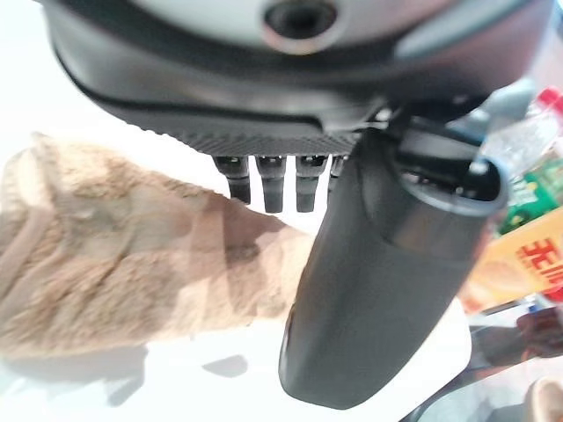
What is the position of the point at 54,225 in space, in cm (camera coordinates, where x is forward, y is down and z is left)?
(12.0, 0.0, 10.7)

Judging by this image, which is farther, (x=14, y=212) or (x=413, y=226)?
(x=14, y=212)

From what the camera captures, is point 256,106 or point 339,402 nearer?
point 256,106

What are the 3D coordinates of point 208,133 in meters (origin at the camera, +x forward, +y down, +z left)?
(0.067, -0.023, 0.021)

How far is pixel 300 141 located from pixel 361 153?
16 mm

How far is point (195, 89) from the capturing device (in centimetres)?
5.2

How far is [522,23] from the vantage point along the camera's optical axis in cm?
4.1

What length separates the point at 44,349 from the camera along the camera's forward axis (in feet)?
0.373

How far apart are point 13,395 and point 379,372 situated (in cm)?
14.9

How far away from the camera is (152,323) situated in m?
0.133

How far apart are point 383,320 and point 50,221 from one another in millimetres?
143

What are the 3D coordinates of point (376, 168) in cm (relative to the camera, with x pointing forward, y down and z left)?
(5.9, -1.3, -1.9)

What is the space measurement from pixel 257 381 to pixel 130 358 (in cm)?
7.2

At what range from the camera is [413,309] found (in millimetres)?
69

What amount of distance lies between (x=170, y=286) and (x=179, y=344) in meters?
0.043

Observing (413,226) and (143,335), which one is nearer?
(413,226)

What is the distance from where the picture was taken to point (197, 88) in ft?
0.171

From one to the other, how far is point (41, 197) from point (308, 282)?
12.5cm

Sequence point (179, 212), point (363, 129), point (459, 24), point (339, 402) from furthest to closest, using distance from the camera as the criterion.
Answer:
point (179, 212), point (339, 402), point (363, 129), point (459, 24)

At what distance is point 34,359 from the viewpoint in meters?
0.117

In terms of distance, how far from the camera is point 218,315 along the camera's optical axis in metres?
0.146

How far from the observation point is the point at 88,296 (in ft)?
0.392

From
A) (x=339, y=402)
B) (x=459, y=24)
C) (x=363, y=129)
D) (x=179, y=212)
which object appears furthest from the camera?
(x=179, y=212)
